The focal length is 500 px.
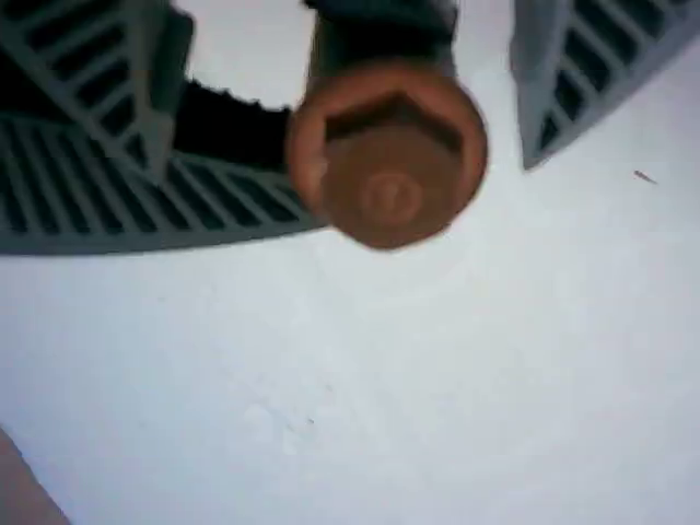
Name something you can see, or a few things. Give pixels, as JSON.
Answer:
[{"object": "dark sleeve", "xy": [384, 28]}, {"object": "copper bolt", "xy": [384, 163]}]

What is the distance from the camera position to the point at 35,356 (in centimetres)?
26.6

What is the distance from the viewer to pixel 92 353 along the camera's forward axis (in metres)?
0.274

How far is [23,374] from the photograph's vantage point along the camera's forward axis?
262mm

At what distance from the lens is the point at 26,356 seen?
265mm
